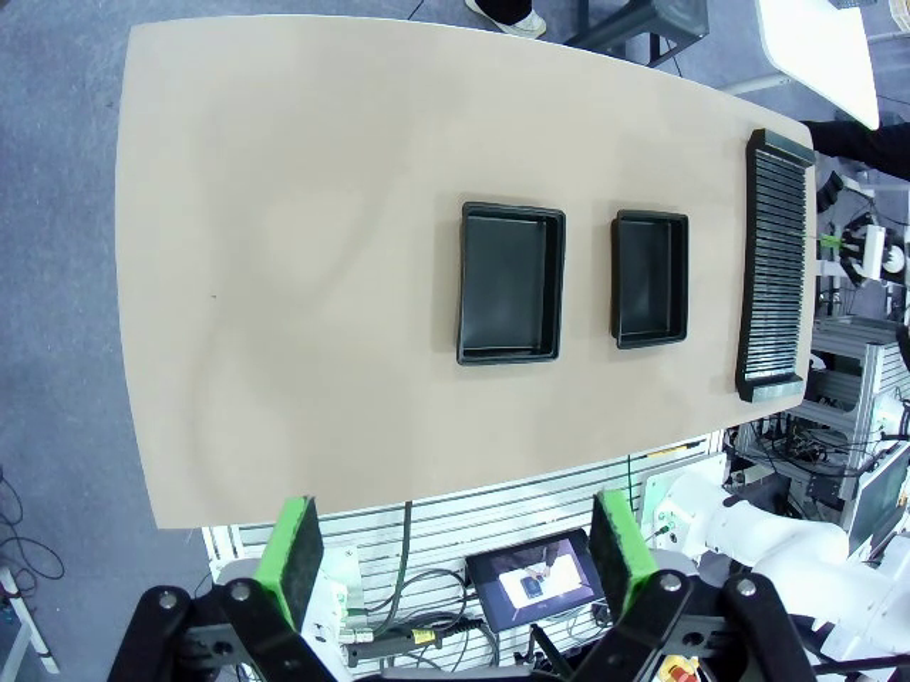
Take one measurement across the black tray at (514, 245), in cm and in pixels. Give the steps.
Real size ≈ 12.7 cm
Opposite edges: (461, 283), (560, 287)
Size in the image = √((560 − 461)² + (287 − 283)²) = 99 px
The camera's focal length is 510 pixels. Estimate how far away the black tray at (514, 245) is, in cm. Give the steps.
Distance = focal length × real size / size in the image = 510 × 12.7 / 99 = 65.4 cm
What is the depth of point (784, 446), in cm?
192.4
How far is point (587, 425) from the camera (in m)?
0.719
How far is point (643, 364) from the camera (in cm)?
73.7
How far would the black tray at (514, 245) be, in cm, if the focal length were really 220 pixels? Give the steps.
Distance = focal length × real size / size in the image = 220 × 12.7 / 99 = 28.2 cm
